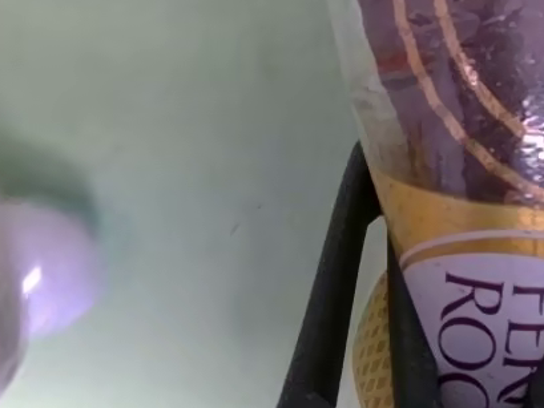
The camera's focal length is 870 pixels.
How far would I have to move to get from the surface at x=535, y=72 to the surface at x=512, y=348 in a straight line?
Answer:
2.7 centimeters
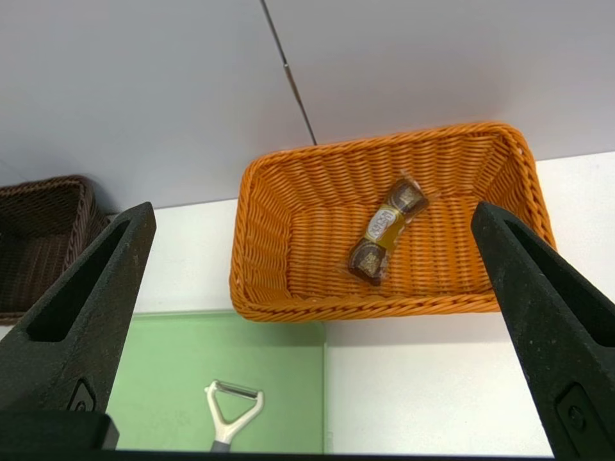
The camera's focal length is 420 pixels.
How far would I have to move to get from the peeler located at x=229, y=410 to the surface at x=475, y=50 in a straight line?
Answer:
42.7 centimeters
